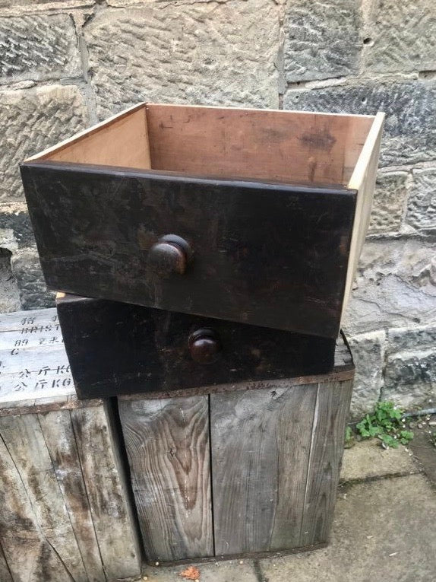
distance from camera to the lower wooden drawer at column 175, row 349?
Answer: around 4.7 feet
Can u tell how long the weathered wood plank at column 105, row 492 is
Answer: around 1.1 feet
I'm curious how long the lower wooden drawer at column 175, row 349 is.
Answer: around 1.6 feet
